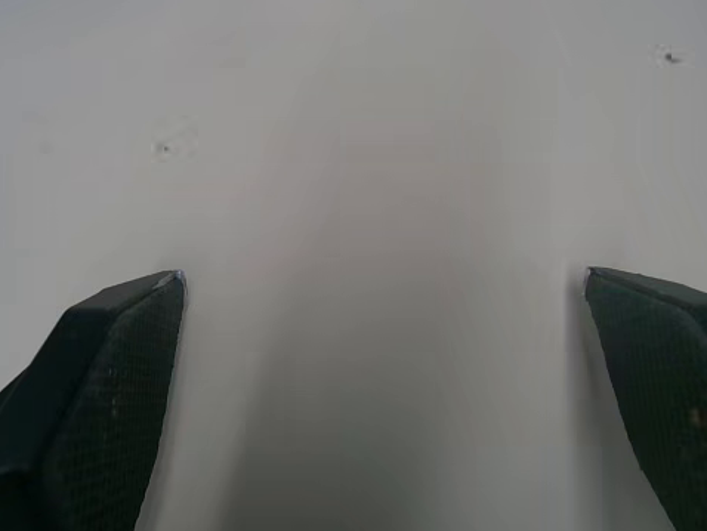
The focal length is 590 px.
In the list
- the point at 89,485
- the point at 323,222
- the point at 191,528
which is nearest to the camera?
the point at 89,485

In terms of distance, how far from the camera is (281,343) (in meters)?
0.102

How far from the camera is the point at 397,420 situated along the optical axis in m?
0.096

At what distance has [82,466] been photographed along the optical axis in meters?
0.063

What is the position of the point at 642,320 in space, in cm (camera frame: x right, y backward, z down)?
(4.1, -8.3, 0.8)

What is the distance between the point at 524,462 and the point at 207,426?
0.050m

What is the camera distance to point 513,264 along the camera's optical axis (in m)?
0.108

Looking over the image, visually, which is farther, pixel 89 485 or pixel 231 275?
pixel 231 275

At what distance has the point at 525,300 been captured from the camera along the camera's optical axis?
105 mm

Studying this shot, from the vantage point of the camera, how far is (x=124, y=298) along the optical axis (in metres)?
0.082

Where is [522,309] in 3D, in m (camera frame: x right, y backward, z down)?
(0.030, -0.104, 0.008)

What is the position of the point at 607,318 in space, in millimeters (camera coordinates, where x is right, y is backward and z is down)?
(41, -96, 9)

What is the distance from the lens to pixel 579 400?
0.318 feet

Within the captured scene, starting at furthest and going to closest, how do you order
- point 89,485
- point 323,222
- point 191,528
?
point 323,222, point 191,528, point 89,485

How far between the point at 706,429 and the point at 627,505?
2.6 centimetres

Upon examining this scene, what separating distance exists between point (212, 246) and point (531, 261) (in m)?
0.060

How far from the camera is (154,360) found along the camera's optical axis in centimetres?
8.6

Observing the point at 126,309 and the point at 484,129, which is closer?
the point at 126,309

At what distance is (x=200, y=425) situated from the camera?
0.313 ft

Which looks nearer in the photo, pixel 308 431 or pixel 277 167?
pixel 308 431

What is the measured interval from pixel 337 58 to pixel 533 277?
0.066 m

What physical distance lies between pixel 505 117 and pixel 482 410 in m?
0.062
